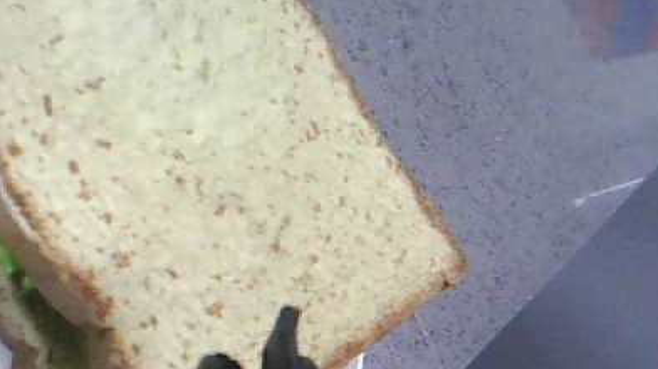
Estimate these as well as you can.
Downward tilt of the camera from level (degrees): 38 deg
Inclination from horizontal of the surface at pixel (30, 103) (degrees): 11 deg
